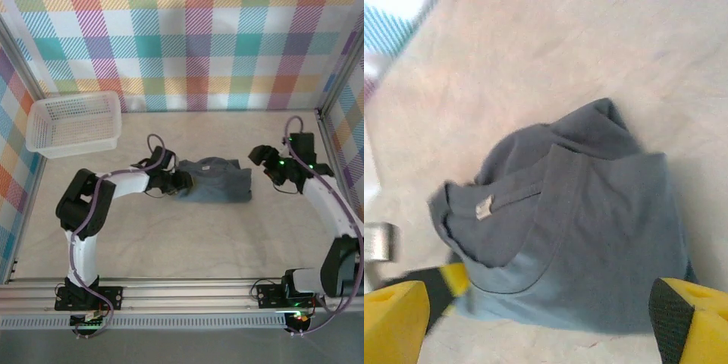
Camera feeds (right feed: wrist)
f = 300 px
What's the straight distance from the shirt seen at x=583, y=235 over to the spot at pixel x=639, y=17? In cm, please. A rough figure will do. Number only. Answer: 17
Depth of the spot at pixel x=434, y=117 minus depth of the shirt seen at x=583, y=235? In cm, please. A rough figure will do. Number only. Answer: 21
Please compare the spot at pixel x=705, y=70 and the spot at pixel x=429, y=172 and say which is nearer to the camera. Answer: spot at pixel x=705, y=70
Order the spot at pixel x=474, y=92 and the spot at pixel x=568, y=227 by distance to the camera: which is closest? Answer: spot at pixel x=568, y=227
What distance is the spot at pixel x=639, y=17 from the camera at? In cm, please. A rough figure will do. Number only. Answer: 23
